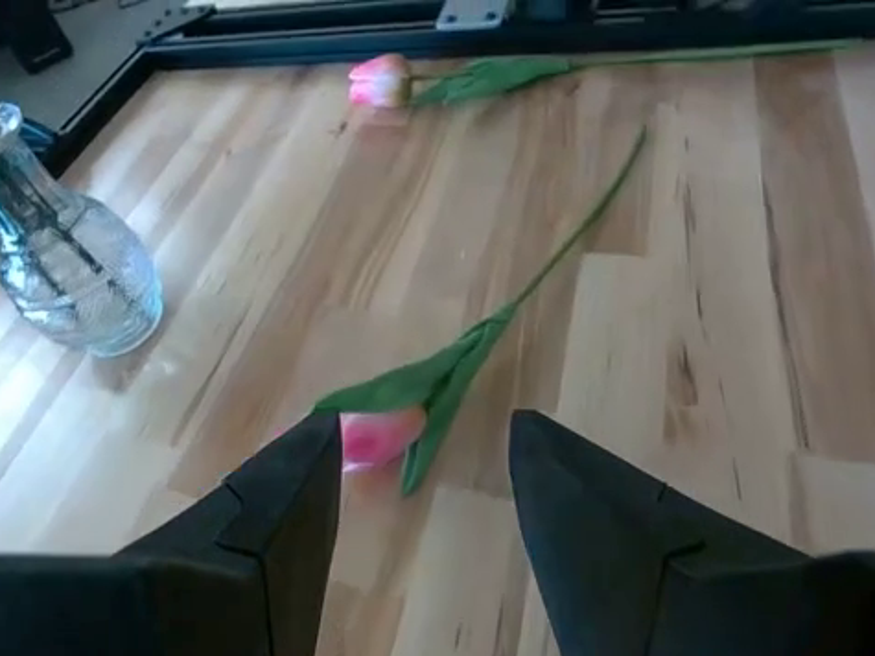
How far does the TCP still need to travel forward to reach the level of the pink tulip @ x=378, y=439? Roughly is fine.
12 cm.
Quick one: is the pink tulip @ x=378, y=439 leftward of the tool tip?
Yes.
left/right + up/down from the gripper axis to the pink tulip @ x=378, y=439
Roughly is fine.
Left 1 cm; down 7 cm.
